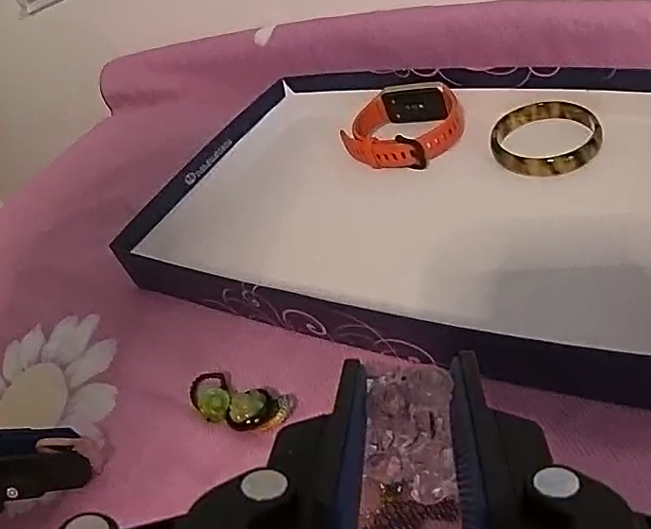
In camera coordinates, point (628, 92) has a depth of 10.8 in.
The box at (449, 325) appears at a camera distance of 7.7 in.
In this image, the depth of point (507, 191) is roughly 11.0 in.
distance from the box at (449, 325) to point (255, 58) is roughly 15.1 in
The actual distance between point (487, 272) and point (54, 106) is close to 32.7 in.
